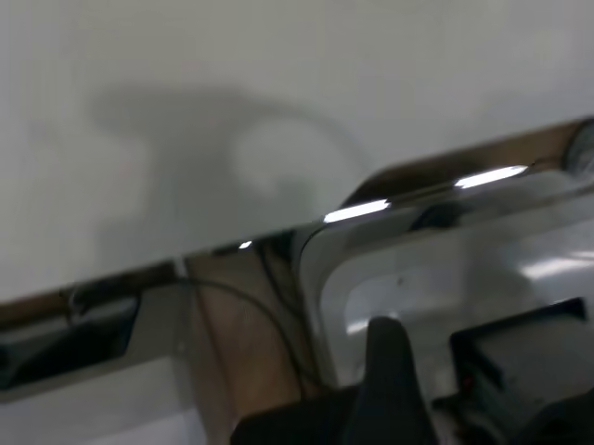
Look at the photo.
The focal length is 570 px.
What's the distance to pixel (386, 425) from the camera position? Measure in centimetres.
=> 8.6 cm.
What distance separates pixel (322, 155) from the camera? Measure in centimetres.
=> 36.7 cm.
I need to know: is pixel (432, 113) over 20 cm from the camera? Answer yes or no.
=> Yes.
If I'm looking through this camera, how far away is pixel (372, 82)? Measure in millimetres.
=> 362 mm.
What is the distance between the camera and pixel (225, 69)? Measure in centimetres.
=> 34.6 cm.
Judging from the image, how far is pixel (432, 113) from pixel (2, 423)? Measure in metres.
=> 0.345 m.
